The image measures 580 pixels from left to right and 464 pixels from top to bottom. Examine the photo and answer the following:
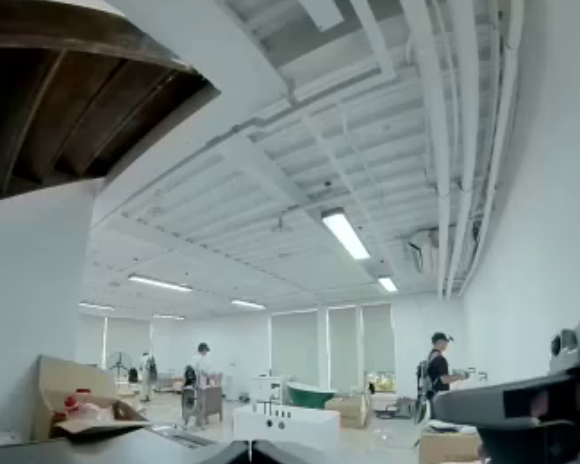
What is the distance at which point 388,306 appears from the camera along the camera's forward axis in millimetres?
5202

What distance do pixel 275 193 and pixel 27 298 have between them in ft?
6.201

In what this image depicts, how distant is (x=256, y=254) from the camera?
3.897 meters

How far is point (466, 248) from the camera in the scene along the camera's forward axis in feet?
10.423

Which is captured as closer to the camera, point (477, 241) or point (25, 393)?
point (25, 393)

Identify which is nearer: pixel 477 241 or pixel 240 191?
pixel 240 191

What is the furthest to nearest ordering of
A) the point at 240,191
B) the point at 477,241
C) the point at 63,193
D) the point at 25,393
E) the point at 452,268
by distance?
the point at 452,268, the point at 477,241, the point at 240,191, the point at 63,193, the point at 25,393

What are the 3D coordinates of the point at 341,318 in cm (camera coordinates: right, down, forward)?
(111.2, 174.6, 541.7)

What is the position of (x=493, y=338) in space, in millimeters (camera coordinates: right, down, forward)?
(2536, 1112, 2812)

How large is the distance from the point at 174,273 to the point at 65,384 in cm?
312.8

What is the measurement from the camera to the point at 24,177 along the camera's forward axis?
1261 mm

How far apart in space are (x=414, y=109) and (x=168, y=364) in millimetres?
5737

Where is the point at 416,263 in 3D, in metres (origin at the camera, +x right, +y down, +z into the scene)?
(1.780, 0.371, 3.719)

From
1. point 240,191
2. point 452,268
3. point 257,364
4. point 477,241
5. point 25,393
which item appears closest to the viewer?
point 25,393

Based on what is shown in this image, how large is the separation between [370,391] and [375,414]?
1.948 ft

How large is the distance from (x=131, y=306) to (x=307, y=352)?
3766 mm

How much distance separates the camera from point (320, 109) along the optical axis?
1.707 meters

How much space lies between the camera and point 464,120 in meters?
1.381

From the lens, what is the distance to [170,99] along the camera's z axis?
1422mm

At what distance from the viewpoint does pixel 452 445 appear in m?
1.836

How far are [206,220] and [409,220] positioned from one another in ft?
7.355

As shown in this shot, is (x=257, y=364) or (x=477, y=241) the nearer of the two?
(x=477, y=241)

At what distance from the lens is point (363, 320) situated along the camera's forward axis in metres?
5.245
